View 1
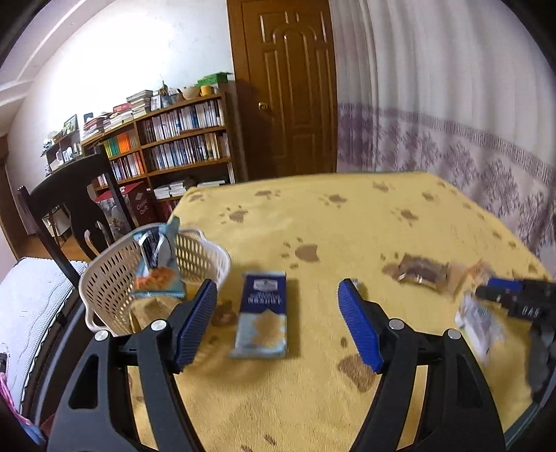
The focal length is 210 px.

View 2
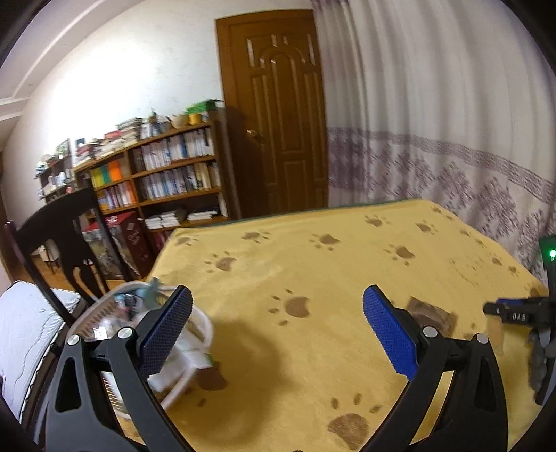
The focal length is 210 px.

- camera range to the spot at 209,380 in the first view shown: 169 millimeters
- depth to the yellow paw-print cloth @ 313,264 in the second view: 387 millimeters
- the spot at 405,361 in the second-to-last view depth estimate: 51 millimeters
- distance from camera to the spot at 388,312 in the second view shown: 80 millimeters
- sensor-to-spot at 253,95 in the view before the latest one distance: 1497 millimeters
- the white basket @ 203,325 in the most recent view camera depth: 212 millimeters
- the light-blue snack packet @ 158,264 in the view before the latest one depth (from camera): 227 millimeters
